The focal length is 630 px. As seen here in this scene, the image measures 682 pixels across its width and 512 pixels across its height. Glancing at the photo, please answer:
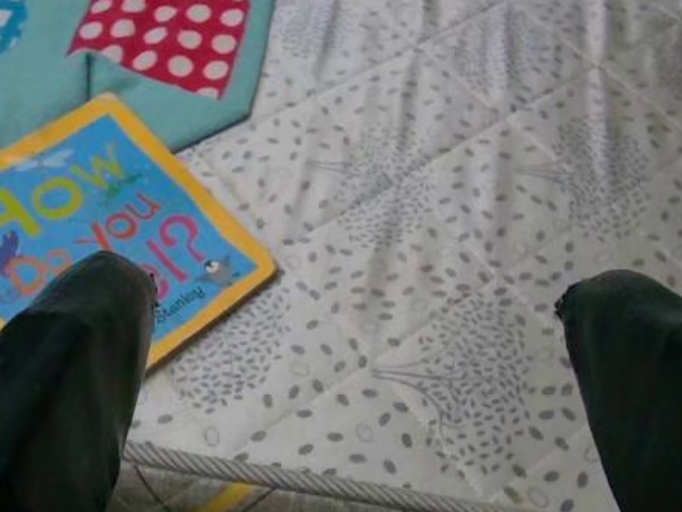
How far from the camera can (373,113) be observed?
1.507 feet

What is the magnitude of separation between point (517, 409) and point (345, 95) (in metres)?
0.251

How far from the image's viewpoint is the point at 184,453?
0.324 m

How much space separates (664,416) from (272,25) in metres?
0.477

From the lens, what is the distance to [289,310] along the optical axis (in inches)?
14.83

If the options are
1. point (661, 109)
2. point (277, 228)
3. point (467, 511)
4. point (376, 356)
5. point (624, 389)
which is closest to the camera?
point (624, 389)

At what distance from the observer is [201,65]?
46.9 cm

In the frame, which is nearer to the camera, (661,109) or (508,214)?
(508,214)

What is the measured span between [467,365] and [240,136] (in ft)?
0.716

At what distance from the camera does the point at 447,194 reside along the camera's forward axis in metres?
0.426

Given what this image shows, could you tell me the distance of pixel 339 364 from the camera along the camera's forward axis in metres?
0.361

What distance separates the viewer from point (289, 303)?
0.379 metres

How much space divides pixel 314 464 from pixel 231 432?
0.048 metres

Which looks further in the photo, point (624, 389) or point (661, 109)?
point (661, 109)

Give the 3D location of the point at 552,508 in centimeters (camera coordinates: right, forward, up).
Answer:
(10.8, 32.8, -12.9)

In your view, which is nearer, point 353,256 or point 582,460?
point 582,460

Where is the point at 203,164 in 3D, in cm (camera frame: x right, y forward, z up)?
(-9.4, 42.7, 6.2)

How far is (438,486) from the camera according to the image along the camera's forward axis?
331 mm

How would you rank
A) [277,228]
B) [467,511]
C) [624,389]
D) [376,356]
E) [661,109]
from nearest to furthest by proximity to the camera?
1. [624,389]
2. [467,511]
3. [376,356]
4. [277,228]
5. [661,109]

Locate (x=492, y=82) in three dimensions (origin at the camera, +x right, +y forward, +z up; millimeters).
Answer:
(112, 480, 129)

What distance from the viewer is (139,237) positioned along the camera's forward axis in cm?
38.4

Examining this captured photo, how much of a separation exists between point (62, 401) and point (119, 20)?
487 mm

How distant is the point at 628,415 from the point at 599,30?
50.4 centimetres
